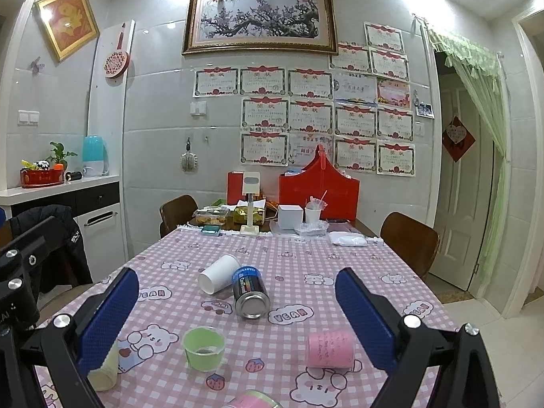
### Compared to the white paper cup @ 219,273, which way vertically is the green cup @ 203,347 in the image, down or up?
down

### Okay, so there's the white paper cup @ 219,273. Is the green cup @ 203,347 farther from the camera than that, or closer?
closer

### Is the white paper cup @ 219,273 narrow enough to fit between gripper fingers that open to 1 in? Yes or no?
no

